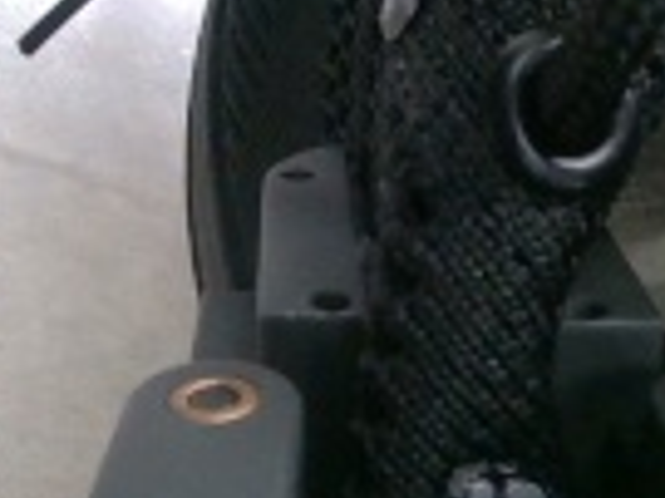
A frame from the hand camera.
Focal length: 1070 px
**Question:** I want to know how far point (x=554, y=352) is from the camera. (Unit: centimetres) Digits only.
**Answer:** 7.9

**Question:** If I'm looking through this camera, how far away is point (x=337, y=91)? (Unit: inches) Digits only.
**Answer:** 4.5

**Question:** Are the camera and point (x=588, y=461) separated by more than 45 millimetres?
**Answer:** Yes

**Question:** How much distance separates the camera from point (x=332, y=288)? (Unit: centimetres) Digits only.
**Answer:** 8.6

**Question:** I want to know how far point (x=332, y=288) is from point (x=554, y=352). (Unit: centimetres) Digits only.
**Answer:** 1.8

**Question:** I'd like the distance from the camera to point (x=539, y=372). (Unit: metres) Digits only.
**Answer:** 0.078

